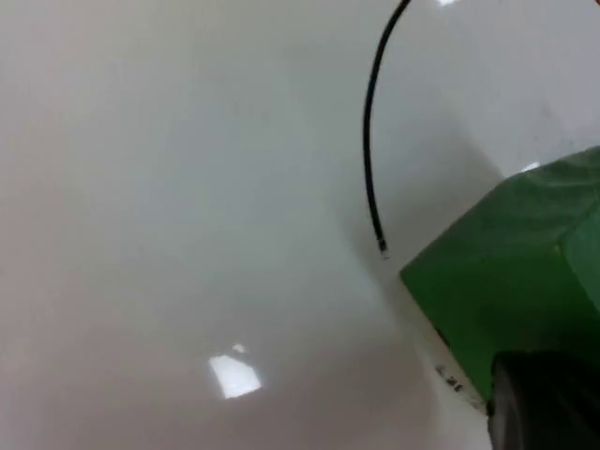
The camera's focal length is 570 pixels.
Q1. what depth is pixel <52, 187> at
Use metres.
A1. 0.122 m

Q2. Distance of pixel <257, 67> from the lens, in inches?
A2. 5.8 in

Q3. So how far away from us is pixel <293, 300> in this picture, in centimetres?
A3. 13.9 cm

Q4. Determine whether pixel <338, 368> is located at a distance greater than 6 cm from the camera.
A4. yes

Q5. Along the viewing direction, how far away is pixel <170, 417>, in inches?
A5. 4.8 in

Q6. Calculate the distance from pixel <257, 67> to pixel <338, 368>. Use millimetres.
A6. 78 mm

